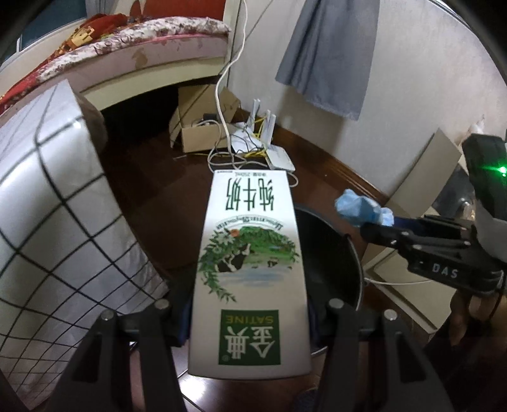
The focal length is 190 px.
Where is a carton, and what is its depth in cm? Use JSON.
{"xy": [250, 272], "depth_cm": 8.7}
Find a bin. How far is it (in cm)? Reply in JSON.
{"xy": [329, 250], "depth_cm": 32.2}
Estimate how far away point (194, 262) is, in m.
0.48
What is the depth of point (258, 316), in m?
0.07
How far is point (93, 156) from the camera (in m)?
0.08
